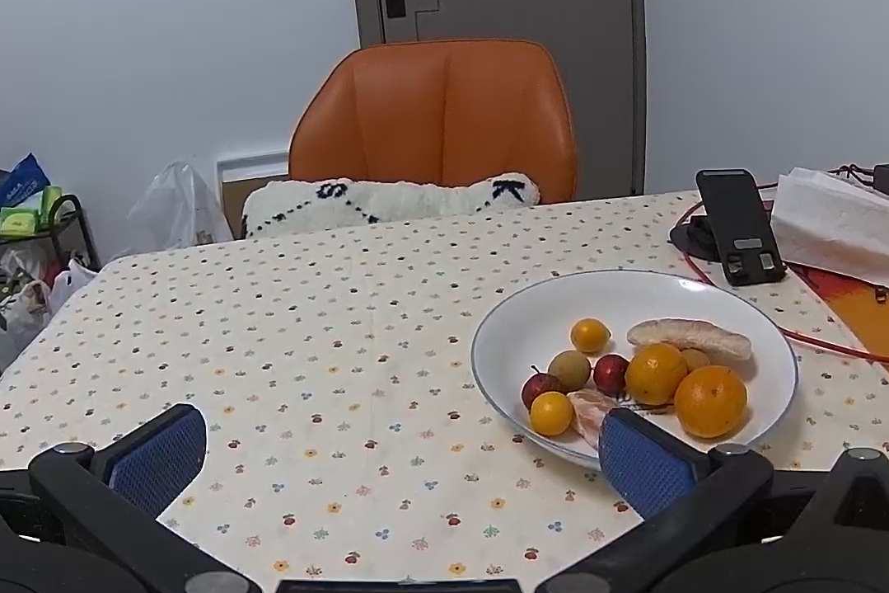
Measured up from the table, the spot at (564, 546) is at 0.00 m.
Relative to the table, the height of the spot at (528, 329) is 0.02 m.
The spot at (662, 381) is 0.03 m above the table.
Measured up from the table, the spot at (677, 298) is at 0.03 m.
